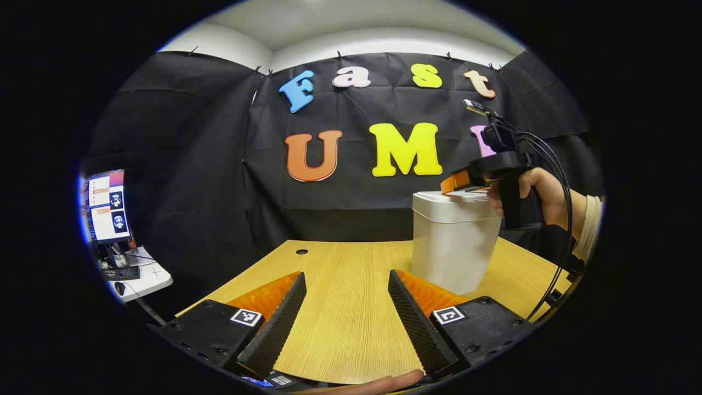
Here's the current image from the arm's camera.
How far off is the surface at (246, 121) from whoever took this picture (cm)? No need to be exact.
76cm

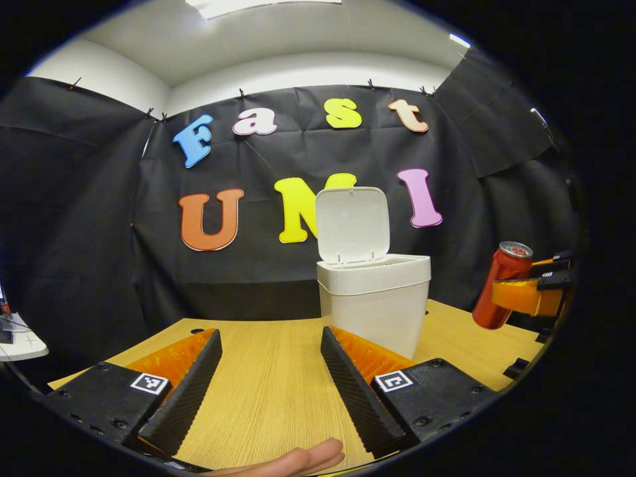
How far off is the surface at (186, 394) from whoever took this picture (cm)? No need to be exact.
5cm

